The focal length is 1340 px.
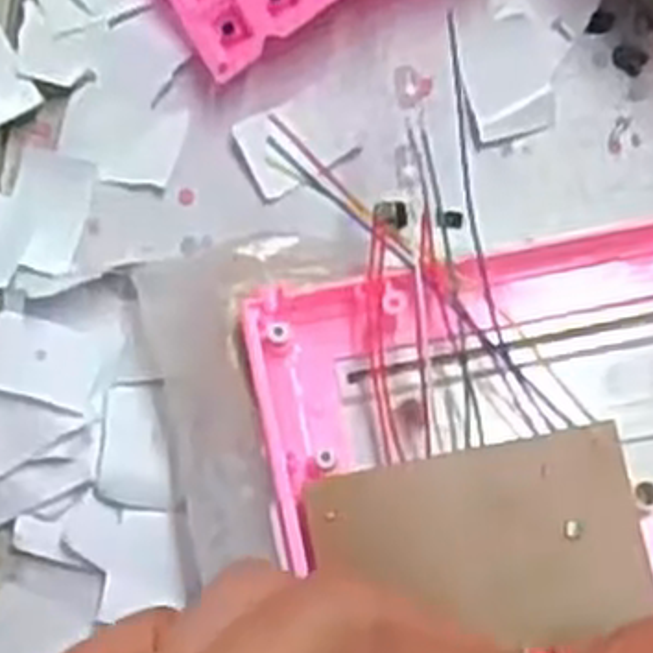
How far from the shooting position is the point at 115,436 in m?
0.32

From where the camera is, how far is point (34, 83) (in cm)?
33.2

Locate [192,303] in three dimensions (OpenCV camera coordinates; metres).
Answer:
(-0.030, -0.005, 0.300)

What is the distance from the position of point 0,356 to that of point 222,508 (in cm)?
6.7

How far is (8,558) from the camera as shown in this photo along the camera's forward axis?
315mm

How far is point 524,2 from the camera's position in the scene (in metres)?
0.34

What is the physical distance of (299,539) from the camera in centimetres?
27.4

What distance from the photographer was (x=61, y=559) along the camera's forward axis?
309 mm

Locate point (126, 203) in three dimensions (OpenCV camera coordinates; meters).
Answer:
(-0.050, -0.030, 0.334)

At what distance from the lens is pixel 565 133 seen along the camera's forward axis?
1.114ft

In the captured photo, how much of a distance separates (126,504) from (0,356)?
1.79 inches

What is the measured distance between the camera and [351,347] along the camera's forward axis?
29.6 centimetres

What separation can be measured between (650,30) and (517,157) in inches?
1.81

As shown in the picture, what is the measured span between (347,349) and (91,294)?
0.221 ft

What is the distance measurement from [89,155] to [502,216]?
0.337 ft

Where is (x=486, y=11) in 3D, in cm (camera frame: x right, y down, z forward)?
(3.9, -7.8, 34.5)

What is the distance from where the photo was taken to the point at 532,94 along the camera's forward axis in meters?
0.34
